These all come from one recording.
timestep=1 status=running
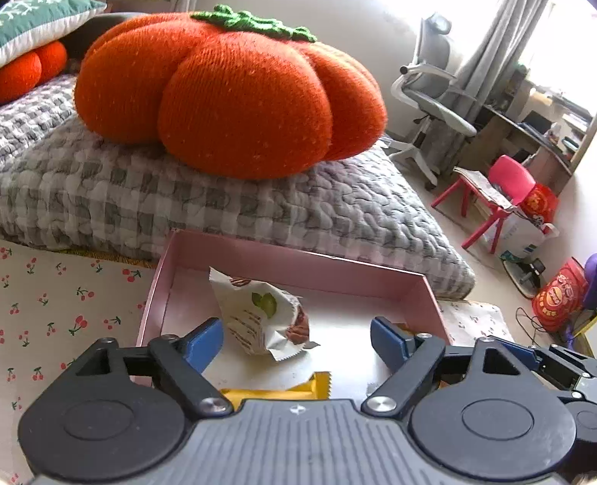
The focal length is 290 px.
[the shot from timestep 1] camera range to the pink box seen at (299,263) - 26 cm
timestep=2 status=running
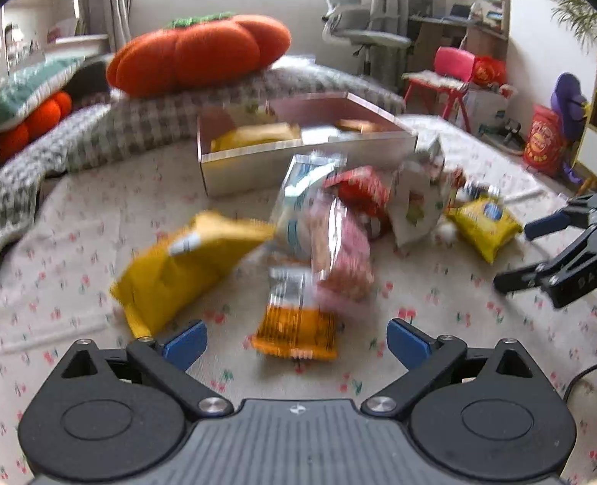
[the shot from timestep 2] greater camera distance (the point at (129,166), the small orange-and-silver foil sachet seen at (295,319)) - The point at (129,166)
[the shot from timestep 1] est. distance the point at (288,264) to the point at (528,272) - 162 cm
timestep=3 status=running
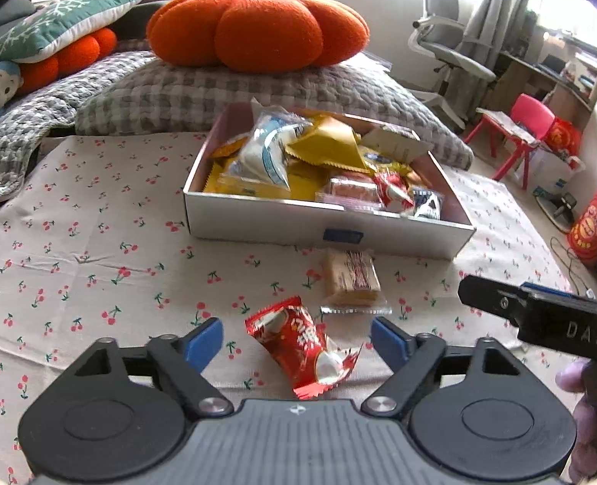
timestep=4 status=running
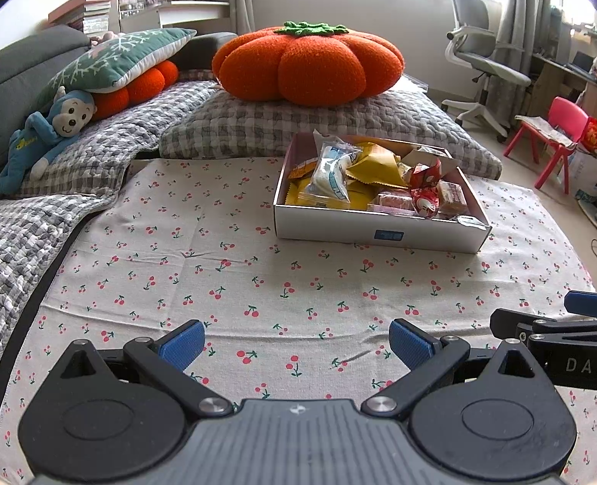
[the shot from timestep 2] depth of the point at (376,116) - 38 cm
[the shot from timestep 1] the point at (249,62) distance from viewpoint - 18 cm
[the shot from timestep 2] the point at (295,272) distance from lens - 19 cm
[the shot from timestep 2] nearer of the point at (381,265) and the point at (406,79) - The point at (381,265)
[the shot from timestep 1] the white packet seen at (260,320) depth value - 19 cm
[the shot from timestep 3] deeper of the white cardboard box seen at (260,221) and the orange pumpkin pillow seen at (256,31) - The orange pumpkin pillow
